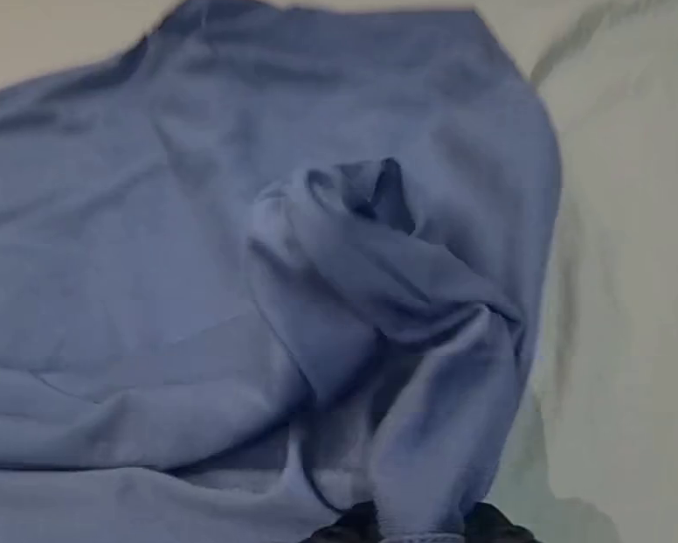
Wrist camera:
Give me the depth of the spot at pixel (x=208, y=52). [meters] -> About 0.285 m.
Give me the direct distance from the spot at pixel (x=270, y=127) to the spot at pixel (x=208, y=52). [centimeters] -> Roughly 7.6 cm in a straight line.
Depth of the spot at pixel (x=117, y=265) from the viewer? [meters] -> 0.235 m or so.
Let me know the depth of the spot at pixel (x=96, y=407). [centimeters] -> That's 18.5 cm.
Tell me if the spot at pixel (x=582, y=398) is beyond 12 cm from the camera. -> Yep
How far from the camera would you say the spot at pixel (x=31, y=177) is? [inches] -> The camera is 11.4 in from the spot at pixel (x=31, y=177).
